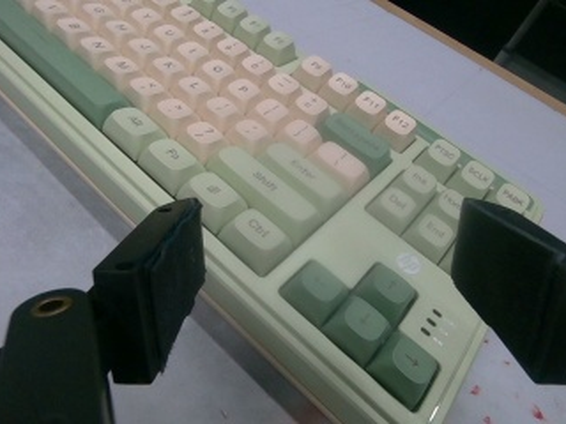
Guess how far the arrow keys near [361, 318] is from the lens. ~0.125 metres
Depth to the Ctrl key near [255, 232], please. ~0.138 metres
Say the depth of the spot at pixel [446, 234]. ~0.158 metres
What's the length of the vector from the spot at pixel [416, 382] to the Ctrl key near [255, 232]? ~0.071 metres
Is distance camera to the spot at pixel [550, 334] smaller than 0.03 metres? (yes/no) no
